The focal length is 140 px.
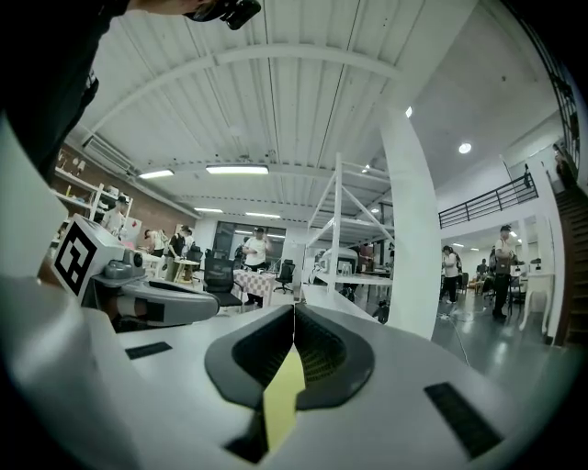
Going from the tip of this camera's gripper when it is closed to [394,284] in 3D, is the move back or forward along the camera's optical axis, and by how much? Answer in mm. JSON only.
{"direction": "forward", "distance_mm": 663}

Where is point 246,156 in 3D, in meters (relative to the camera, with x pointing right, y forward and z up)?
(-0.707, 1.813, 1.182)

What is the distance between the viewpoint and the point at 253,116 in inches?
56.79

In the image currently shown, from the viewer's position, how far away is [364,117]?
1.283 m

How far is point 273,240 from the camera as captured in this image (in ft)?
15.536

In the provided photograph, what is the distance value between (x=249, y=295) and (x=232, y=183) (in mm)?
2754

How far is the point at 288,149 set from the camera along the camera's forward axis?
205.0 cm

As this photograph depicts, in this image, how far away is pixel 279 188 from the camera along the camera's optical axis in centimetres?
337.4

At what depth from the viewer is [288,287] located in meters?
4.549

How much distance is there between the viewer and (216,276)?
1871mm

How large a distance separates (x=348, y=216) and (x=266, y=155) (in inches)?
68.92

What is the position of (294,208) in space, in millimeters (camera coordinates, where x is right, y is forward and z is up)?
(-10, 4331, 883)

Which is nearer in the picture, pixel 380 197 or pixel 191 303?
pixel 191 303

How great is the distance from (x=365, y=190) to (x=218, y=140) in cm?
236.1

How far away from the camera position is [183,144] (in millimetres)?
1843

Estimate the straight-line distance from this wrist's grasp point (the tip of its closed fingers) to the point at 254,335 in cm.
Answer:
4.7

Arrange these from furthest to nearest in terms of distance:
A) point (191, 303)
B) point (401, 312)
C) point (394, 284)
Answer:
point (394, 284) → point (401, 312) → point (191, 303)

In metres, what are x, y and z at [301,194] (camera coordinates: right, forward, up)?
(0.185, 3.537, 1.117)

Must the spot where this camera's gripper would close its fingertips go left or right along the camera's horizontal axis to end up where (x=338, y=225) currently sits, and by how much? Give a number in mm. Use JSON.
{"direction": "right", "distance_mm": 298}

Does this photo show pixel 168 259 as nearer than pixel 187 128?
No

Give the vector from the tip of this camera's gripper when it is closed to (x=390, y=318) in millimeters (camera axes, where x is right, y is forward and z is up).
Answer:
(639, 618, -483)

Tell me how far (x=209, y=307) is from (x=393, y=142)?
56.49 inches

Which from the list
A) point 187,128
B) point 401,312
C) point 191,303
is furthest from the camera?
point 187,128

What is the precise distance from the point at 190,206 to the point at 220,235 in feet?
5.343

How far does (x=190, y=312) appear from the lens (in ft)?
0.337

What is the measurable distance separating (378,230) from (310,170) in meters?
1.834

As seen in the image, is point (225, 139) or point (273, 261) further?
point (273, 261)
